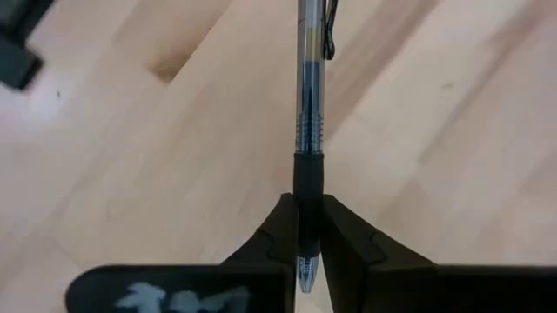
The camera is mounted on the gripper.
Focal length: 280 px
The actual distance between the surface at x=29, y=97 and the surface at x=26, y=116 is close to 1.2 centimeters.
Relative to the camera, the surface at x=29, y=97 sits at a depth of 17.7 centimeters.
From the camera's viewpoint, the farther of the surface at x=312, y=86 and the surface at x=375, y=119 is the surface at x=375, y=119.
As the crow flies, the surface at x=312, y=86 to the surface at x=36, y=91 is 18.4 centimeters.
The surface at x=344, y=50 is at a depth of 16.0 centimeters.
Measured from the camera, the surface at x=26, y=116 is 17.8 centimeters away.
